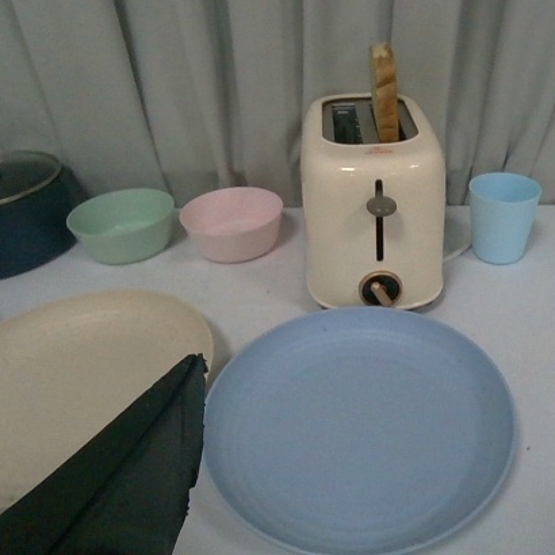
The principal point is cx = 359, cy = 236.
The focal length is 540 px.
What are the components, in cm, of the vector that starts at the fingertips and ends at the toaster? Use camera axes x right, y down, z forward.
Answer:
(0.3, -5.9, 34.9)
